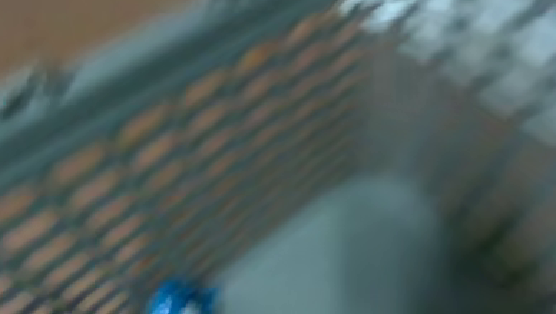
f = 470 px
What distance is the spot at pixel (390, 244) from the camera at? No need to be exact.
16 inches
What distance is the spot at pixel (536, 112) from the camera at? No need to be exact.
11 inches
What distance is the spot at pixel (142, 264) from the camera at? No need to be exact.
12 inches
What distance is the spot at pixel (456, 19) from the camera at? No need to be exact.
11 inches
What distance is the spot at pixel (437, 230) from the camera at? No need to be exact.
17 inches
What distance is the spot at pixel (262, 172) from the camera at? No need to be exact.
13 inches
